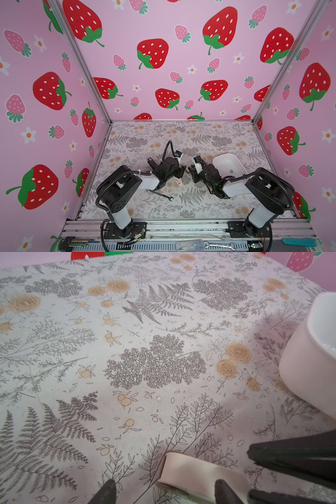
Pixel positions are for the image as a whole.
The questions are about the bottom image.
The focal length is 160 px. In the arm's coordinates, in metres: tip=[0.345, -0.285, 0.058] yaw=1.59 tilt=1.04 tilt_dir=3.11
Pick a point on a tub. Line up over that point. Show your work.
Tub: at (326, 377)
Where the gripper would land: (160, 494)
Gap right in the image ≈ 0.172 m
Gap up in the image ≈ 0.096 m
Image right, in the arm's axes = (cos(yaw), sin(yaw)) = (cos(1.59), sin(1.59)) = (-0.019, 1.000)
Image up, in the arm's axes = (-sin(yaw), cos(yaw)) = (-1.000, -0.019)
Move = gap right × image right + gap up × image up = 0.172 × (-0.019, 1.000) + 0.096 × (-1.000, -0.019) = (-0.099, 0.170) m
Goal = tip + move = (0.345, -0.285) + (-0.099, 0.170) = (0.246, -0.115) m
Length of the move = √((-0.099)² + 0.170²) = 0.197 m
Lined up before moving (within 0.02 m)? 0.197 ≥ 0.02, so no
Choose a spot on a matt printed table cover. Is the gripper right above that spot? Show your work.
Matt printed table cover: at (71, 361)
Where the gripper would land: (160, 494)
Gap right in the image ≈ -0.112 m
Gap up in the image ≈ 0.134 m
Image right, in the arm's axes = (cos(yaw), sin(yaw)) = (cos(1.59), sin(1.59)) = (-0.019, 1.000)
Image up, in the arm's axes = (-sin(yaw), cos(yaw)) = (-1.000, -0.019)
Move = gap right × image right + gap up × image up = -0.112 × (-0.019, 1.000) + 0.134 × (-1.000, -0.019) = (-0.132, -0.115) m
Goal = tip + move = (0.345, -0.285) + (-0.132, -0.115) = (0.213, -0.400) m
Length of the move = √((-0.132)² + (-0.115)²) = 0.175 m
Lined up (within 0.02 m)? 0.175 ≥ 0.02, so no
